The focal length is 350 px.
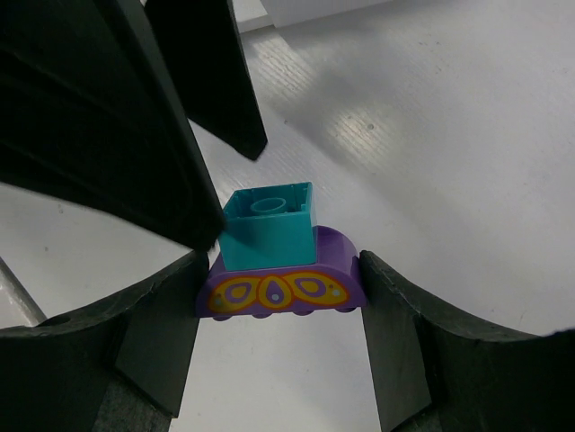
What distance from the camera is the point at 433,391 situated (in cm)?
6.5

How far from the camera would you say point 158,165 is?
8.1 centimetres

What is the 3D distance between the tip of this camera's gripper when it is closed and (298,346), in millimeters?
140

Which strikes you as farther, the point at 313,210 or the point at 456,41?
the point at 456,41

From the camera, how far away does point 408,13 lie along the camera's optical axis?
0.242 meters

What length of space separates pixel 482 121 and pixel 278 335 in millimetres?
208

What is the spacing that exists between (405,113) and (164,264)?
22.0 centimetres

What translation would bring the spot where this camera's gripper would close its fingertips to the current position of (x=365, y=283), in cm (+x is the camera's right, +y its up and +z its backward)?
(3.1, -0.6, 2.2)

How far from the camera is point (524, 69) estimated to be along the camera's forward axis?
0.225 meters

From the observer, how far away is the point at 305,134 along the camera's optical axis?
10.25 inches

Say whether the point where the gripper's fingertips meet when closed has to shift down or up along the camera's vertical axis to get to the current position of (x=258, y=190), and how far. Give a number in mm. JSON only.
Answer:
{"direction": "up", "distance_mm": 27}

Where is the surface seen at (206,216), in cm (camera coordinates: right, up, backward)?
(-2.3, -0.1, -9.1)

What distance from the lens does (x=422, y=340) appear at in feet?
0.230

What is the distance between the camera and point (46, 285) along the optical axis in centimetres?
32.1

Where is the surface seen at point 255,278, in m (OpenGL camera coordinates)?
(-0.013, -0.021, -0.115)

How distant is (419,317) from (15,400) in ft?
0.246

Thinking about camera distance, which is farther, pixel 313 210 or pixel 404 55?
pixel 404 55

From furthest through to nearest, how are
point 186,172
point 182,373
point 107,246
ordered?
point 107,246, point 182,373, point 186,172

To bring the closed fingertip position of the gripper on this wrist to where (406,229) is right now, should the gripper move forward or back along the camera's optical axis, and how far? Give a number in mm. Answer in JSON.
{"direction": "forward", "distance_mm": 95}

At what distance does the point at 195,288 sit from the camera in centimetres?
13.0

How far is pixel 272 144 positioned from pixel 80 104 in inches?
7.80

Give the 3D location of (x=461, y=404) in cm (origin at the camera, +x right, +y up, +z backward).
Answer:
(2.8, -3.2, -5.9)

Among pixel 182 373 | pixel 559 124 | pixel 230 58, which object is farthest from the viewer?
pixel 559 124

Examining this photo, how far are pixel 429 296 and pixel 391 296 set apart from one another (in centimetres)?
1.1

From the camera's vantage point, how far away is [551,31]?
0.221 metres

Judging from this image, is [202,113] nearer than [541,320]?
Yes

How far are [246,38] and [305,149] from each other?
0.099m
